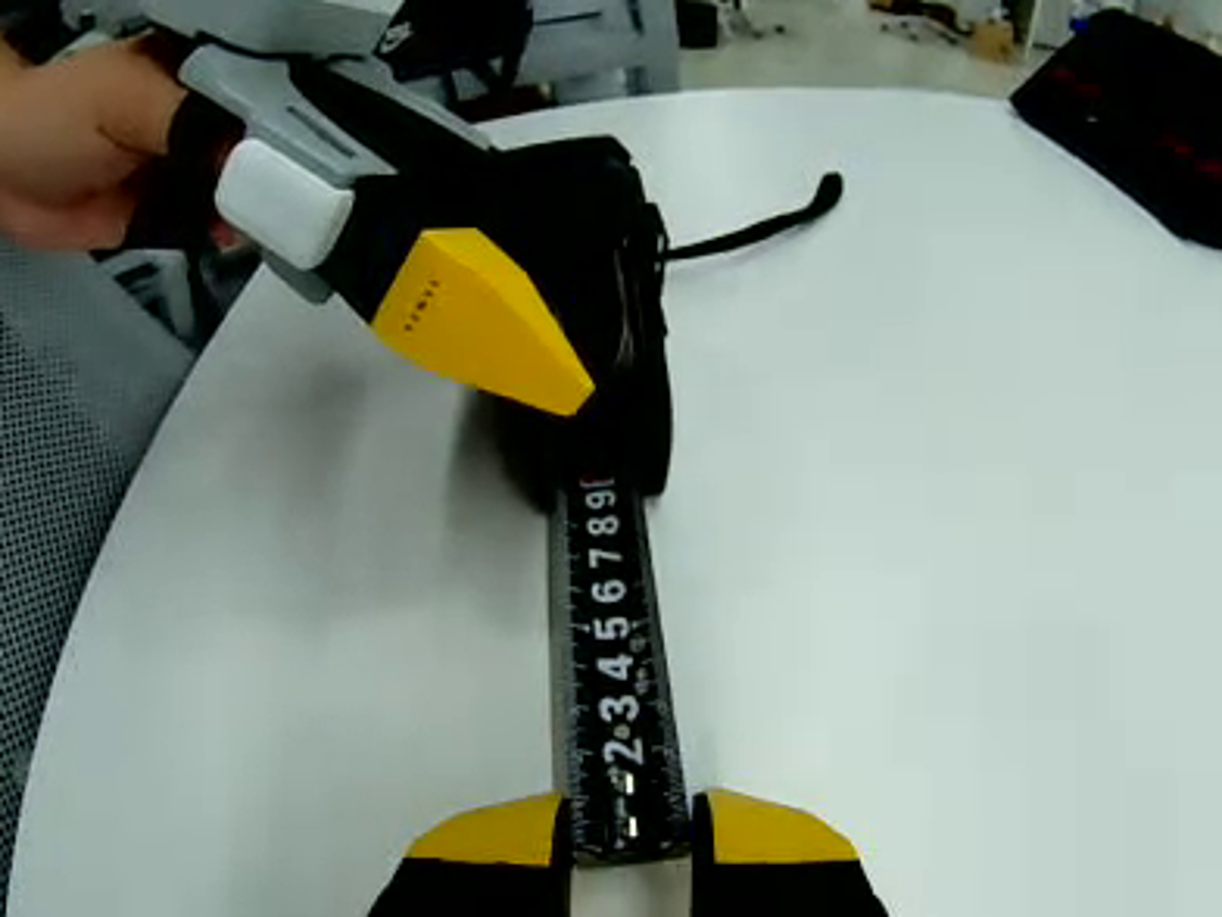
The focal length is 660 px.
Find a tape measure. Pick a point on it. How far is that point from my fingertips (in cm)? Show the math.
Where the fingertips would meet: pixel (657, 765), depth ≈ 12.5 cm
Tape measure: pixel (621, 787), depth ≈ 11.1 cm
Ahead = object depth - fingertip depth = 11.1 - 12.5 = -1.4 cm
Right of the fingertips ≈ -0.7 cm
Down from the fingertips ≈ -0.2 cm
Distance = √(ahead² + right² + down²) = √((-1.4)² + (-0.7)² + (-0.2)²) = 1.6 cm
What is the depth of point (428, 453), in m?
0.211
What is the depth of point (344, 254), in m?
0.124
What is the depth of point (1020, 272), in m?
0.256
